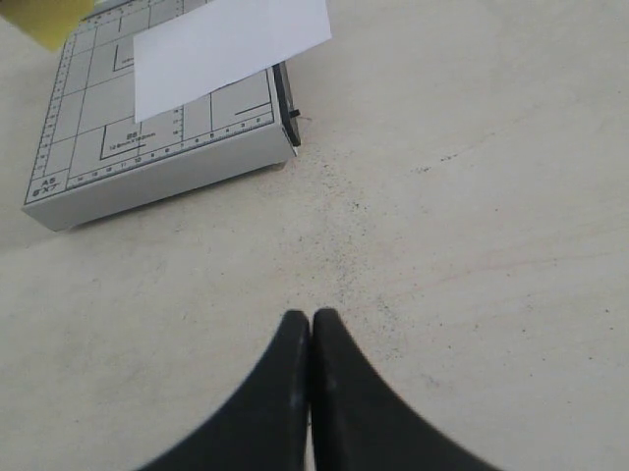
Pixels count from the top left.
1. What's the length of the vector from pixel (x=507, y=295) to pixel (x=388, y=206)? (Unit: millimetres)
79
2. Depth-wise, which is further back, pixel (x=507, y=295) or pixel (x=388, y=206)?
pixel (x=388, y=206)
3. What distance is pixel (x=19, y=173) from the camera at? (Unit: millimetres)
396
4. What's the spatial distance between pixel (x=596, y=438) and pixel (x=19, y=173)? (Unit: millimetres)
422
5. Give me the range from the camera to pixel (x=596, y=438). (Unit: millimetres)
189
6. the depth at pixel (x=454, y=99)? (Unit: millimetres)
301
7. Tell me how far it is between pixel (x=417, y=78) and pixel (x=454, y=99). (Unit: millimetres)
33
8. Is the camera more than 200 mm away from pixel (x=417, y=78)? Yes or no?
yes
